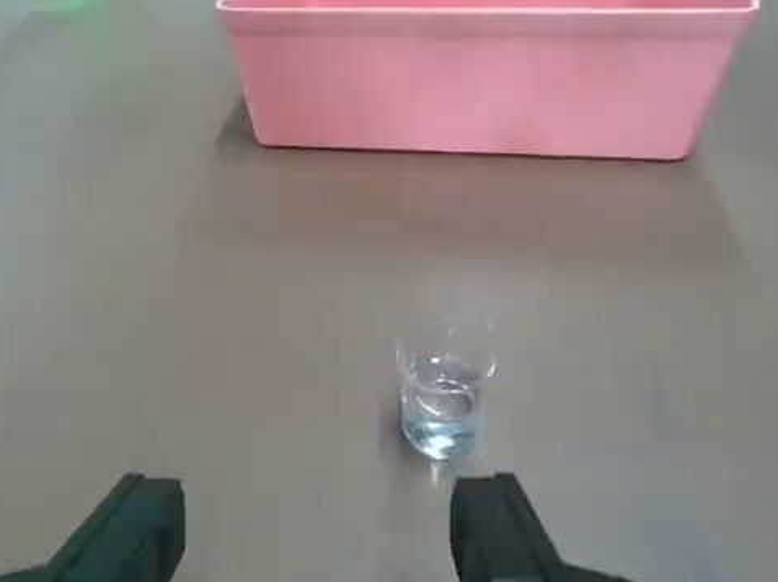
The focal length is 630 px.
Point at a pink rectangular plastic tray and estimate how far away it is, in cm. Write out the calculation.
Pixel: (540, 31)
Edge pixels: (229, 33), (741, 33)
Size in pixels = 741 - 229 = 512 px
True size: about 30.0 cm
Distance = focal length * true size / size in pixels = 630 * 30.0 / 512 = 36.9 cm
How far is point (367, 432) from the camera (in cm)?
27.7
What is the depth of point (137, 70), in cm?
57.3
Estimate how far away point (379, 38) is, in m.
0.383
